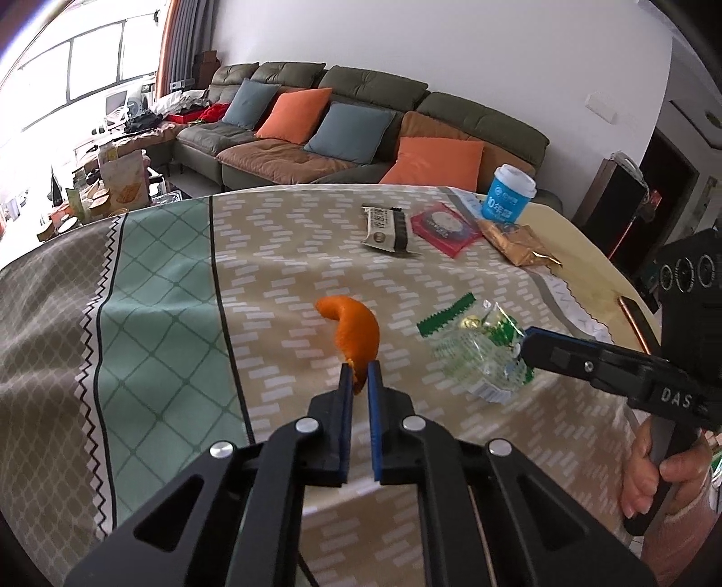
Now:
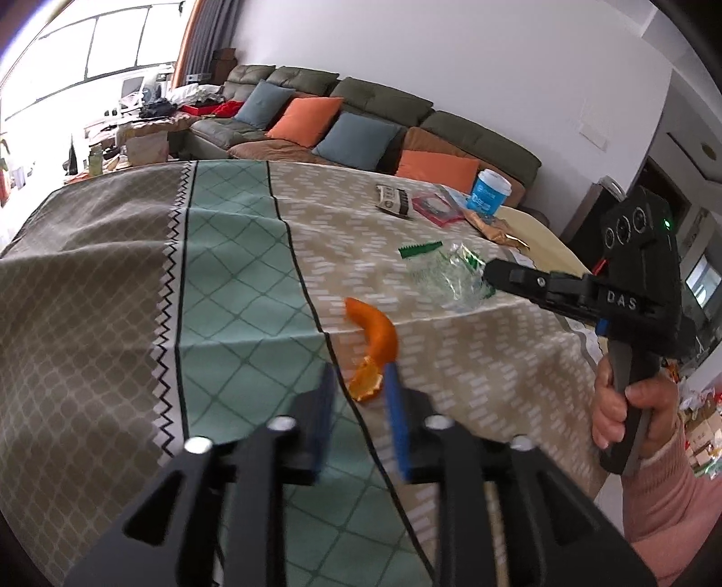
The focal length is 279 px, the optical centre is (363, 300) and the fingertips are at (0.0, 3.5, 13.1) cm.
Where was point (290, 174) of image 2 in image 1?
[241, 211]
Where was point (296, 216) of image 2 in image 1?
[242, 287]
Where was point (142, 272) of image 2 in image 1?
[64, 418]
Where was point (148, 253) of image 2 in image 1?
[61, 396]
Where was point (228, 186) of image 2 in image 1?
[159, 248]
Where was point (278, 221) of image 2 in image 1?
[213, 308]
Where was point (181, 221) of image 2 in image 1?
[93, 332]
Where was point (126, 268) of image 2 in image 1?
[49, 415]
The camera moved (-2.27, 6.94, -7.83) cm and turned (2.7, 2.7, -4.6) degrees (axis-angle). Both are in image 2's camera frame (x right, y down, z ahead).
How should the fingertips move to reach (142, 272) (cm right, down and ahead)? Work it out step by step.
Same point in image 1: (64, 418)
Lens distortion: too large to triangulate
Estimated depth ≈ 13.3 cm
Right of the camera ≈ -13.8 cm
Down from the camera ≈ -1.8 cm
Offset = (right, down, depth) − fingertips = (-13.8, -1.8, 13.3) − (0.0, 3.5, 13.1) = (-13.8, -5.3, 0.2) cm
Between the fingers? no
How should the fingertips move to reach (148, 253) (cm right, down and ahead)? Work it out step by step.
Same point in image 1: (61, 396)
Lens distortion: too large to triangulate
Estimated depth ≈ 13.9 cm
Right of the camera ≈ -14.0 cm
Down from the camera ≈ -3.0 cm
Offset = (right, down, depth) − fingertips = (-14.0, -3.0, 13.9) − (0.0, 3.5, 13.1) = (-14.0, -6.5, 0.8) cm
Between the fingers? no
